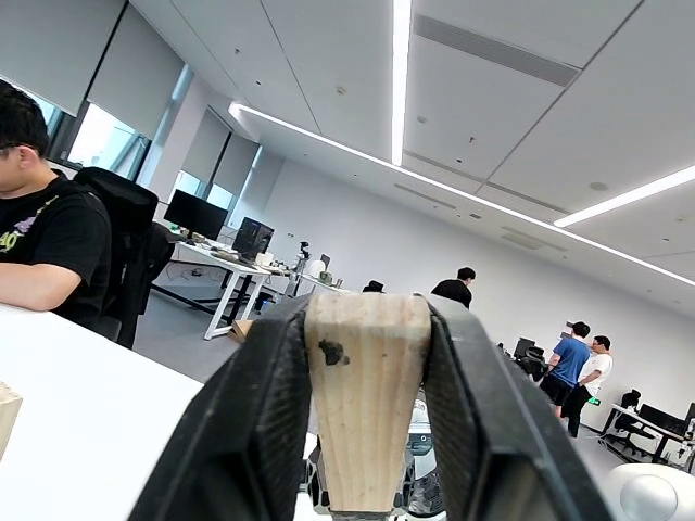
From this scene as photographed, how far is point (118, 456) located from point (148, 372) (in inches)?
10.52

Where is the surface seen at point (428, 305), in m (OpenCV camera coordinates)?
(0.018, 0.006, 0.084)

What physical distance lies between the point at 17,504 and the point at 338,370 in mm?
484

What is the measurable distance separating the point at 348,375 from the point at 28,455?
0.546 meters

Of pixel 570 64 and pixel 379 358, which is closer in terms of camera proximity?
pixel 379 358

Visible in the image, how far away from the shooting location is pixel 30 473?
37.6 cm

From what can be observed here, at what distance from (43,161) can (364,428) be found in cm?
119.3

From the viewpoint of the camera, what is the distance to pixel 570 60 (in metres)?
1.869

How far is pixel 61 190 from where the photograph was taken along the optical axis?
2.945 ft

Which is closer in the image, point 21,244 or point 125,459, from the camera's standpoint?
point 125,459

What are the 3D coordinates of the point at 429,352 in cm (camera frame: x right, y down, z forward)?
(1.7, 1.7, 8.0)

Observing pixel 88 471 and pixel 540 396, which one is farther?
pixel 88 471

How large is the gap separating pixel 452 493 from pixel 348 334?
0.126 feet

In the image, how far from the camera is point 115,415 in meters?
0.532

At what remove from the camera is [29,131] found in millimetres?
800

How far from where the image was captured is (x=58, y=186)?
2.960ft

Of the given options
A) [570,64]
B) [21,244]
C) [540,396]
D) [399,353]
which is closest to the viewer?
[540,396]

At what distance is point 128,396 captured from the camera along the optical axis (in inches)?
23.29

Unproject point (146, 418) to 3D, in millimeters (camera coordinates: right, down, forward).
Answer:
(-359, 230, 556)

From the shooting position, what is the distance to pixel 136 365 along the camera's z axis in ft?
2.314

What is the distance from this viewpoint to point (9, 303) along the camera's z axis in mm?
725

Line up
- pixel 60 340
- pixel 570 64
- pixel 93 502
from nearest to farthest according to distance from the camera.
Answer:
pixel 93 502 → pixel 60 340 → pixel 570 64
